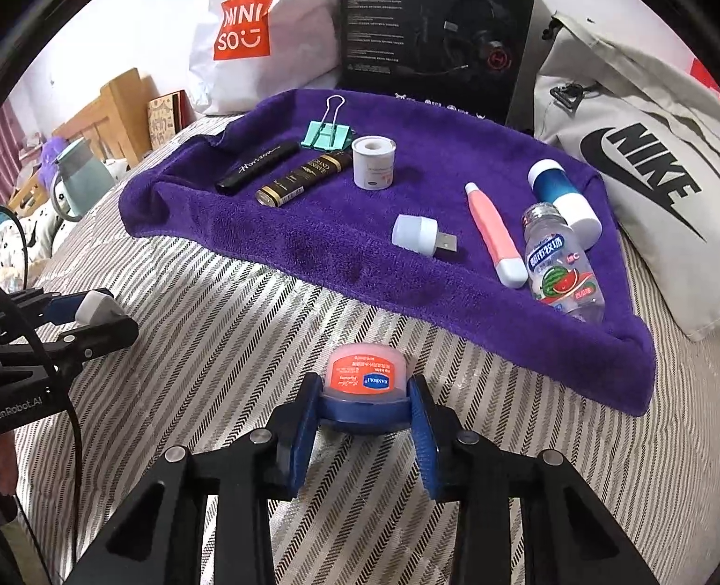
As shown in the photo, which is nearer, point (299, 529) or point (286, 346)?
point (299, 529)

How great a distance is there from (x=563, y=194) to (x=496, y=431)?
0.163 m

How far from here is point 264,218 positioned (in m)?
0.135

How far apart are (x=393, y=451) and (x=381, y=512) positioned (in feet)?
0.090

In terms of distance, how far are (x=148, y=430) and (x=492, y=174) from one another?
303mm

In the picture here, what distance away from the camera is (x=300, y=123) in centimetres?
26.2

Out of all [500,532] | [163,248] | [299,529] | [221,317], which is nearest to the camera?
[500,532]

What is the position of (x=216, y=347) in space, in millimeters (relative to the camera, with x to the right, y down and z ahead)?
(-74, 28, 134)

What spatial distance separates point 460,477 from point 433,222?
0.120 metres

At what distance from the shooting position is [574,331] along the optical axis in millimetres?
97

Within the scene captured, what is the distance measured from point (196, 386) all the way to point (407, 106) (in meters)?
0.286

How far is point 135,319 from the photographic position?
0.144 m

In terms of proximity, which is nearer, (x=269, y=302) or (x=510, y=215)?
(x=269, y=302)

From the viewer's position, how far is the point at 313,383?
0.104 m

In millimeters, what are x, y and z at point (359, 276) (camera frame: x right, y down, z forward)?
(0, -8, 134)

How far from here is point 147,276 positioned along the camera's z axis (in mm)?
164

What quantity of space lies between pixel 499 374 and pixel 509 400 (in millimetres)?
14

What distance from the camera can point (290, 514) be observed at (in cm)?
9.0

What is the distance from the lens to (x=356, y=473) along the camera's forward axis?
101 millimetres

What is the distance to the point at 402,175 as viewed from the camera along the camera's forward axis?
20.7cm

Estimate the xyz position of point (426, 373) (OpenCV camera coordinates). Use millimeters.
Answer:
(30, 37, 126)

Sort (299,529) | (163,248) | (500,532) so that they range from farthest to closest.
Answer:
1. (163,248)
2. (299,529)
3. (500,532)

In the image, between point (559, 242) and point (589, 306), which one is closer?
point (589, 306)
